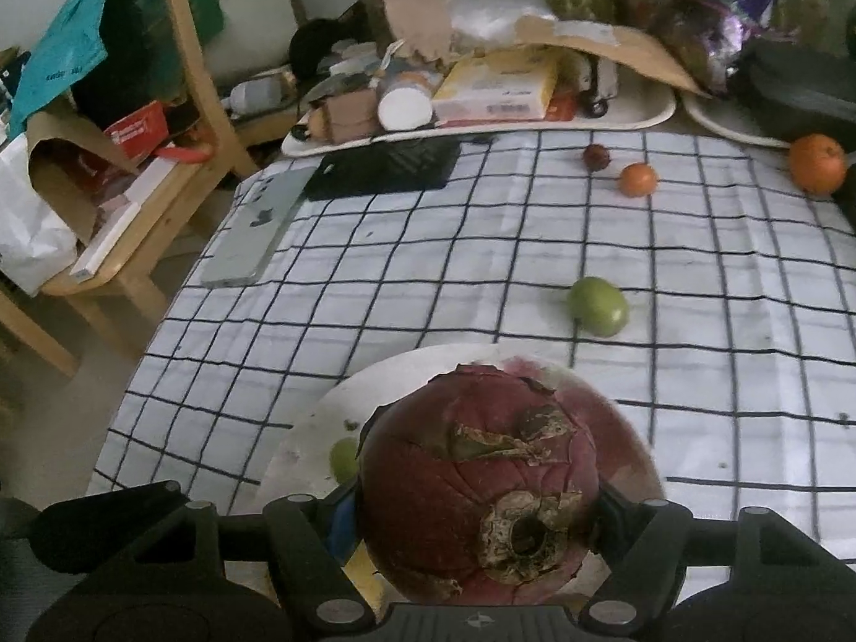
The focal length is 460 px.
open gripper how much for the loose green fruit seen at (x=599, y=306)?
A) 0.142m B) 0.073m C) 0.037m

C

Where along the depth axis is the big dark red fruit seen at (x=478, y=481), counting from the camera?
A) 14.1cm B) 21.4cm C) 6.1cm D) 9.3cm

D

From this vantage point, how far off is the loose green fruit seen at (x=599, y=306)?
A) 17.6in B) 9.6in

B

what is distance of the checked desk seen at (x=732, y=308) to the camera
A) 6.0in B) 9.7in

B

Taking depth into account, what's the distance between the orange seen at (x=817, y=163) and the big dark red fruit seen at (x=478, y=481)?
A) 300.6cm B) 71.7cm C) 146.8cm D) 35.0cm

D

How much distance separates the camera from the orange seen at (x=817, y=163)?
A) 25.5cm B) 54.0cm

A

